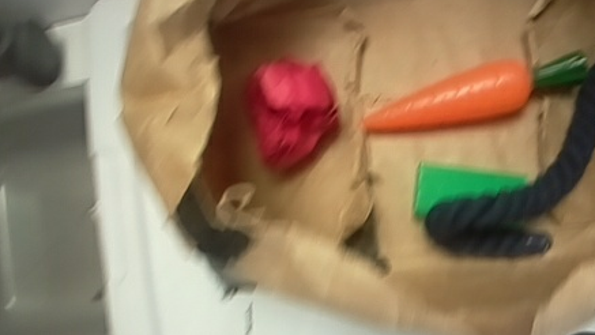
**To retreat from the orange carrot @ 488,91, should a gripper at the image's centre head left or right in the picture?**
left

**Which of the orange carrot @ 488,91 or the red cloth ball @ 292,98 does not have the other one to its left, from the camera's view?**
the red cloth ball

